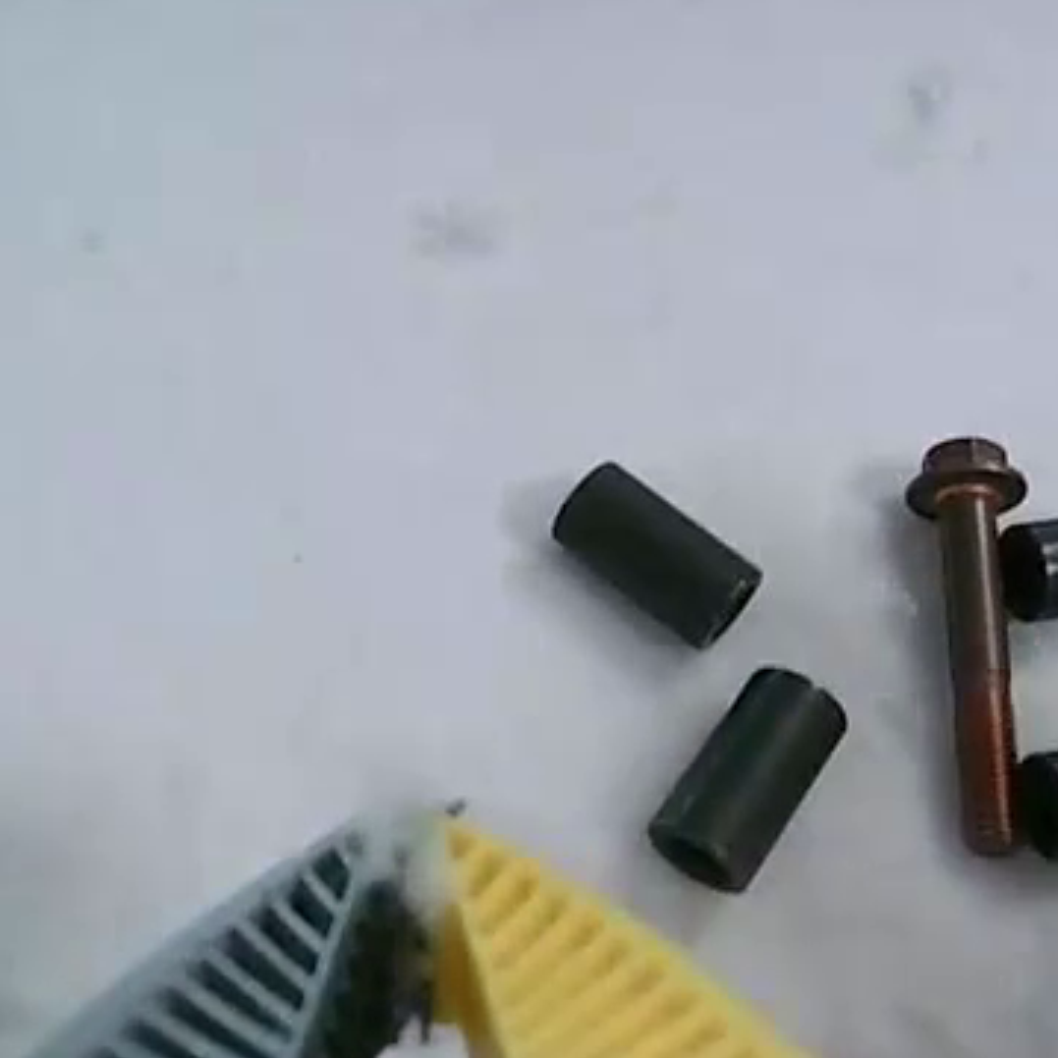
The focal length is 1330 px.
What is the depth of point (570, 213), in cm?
29.1
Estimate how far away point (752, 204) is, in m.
0.294
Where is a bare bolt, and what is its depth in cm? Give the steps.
Location: (976, 640)
Edges: (960, 829), (967, 440)
Span in the image = sqrt((967 - 960)^2 + (829 - 440)^2) = 389 px
Real span ≈ 6.9 cm
Depth = focal length * real span / span in the image = 1330 * 6.9 / 389 = 23.6 cm
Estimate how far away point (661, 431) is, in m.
0.260
